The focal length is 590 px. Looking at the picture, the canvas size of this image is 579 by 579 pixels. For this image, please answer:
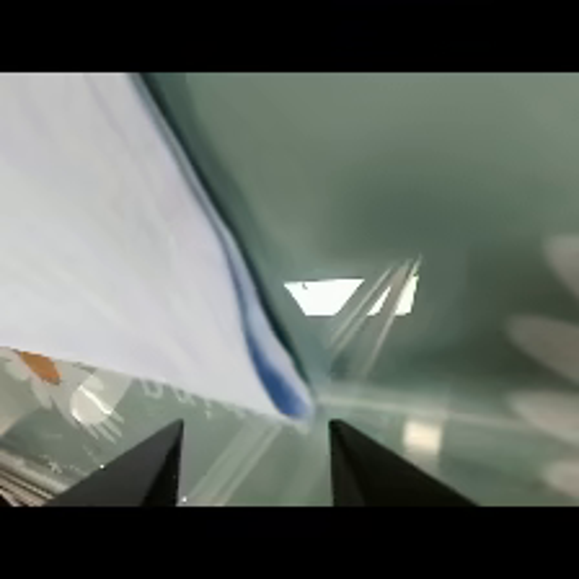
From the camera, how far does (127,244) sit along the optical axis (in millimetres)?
209

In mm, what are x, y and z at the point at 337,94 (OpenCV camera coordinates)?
(18, -47, 122)

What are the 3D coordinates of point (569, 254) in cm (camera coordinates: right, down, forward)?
(6.2, -1.3, 11.7)

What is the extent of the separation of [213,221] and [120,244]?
0.175 ft

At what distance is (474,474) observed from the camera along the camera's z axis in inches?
7.24

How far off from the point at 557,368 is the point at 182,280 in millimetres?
118

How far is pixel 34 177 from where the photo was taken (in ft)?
0.703

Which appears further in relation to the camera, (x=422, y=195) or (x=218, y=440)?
(x=218, y=440)

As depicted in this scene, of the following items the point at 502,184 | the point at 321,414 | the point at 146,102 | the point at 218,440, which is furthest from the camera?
the point at 218,440

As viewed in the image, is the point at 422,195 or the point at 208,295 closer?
the point at 422,195

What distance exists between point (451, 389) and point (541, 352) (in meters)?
0.031

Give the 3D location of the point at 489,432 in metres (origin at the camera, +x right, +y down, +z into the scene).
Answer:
(0.067, 0.031, 0.166)

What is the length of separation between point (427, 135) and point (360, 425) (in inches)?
4.40

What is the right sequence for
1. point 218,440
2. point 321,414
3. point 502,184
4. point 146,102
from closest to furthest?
point 502,184 → point 146,102 → point 321,414 → point 218,440

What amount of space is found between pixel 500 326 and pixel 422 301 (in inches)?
0.74

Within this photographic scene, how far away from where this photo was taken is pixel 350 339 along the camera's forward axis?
17.4 cm

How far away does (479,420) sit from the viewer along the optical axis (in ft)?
0.541

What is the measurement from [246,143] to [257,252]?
0.035 m

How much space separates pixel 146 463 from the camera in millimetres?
154

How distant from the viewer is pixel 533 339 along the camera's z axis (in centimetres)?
13.5

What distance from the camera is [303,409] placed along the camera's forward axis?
214 mm

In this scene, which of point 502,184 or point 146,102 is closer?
point 502,184

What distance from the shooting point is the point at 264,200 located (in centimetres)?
15.5
